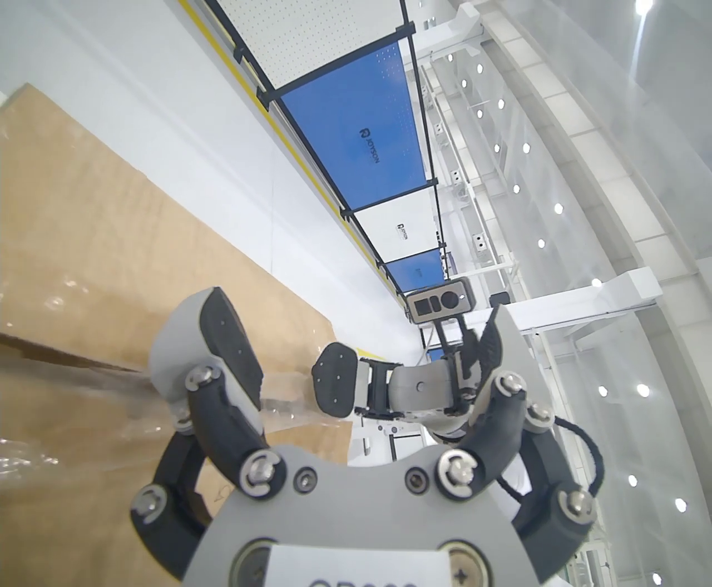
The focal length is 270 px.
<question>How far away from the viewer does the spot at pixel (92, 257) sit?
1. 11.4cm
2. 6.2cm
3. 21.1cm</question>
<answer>1</answer>
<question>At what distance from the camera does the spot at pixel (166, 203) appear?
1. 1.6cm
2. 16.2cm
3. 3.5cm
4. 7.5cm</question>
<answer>2</answer>
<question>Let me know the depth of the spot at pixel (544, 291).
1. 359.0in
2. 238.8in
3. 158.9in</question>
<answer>2</answer>
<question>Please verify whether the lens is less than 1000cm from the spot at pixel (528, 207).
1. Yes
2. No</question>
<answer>1</answer>
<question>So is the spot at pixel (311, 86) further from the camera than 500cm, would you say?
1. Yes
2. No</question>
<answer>2</answer>
